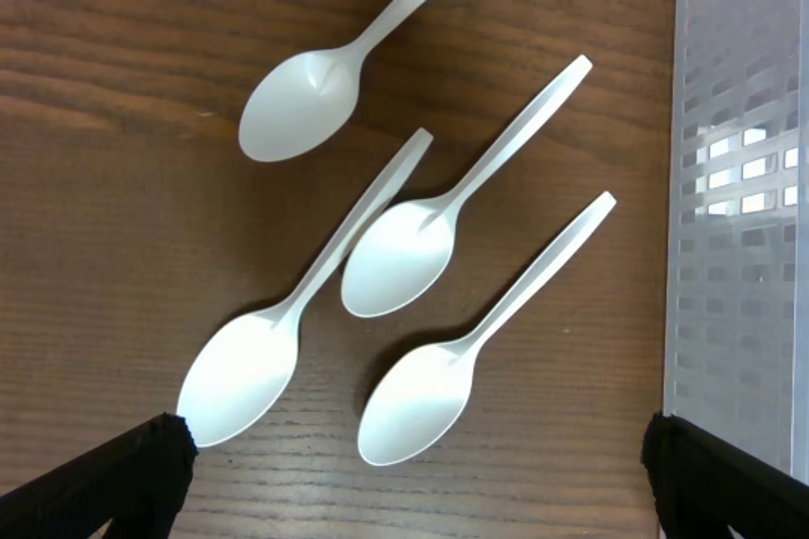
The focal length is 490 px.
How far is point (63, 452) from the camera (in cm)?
20.1
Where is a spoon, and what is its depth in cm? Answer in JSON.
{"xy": [402, 253], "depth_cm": 21.2}
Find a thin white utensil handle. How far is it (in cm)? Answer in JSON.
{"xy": [579, 231], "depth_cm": 23.5}
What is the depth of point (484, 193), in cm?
22.9
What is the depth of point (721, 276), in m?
0.201
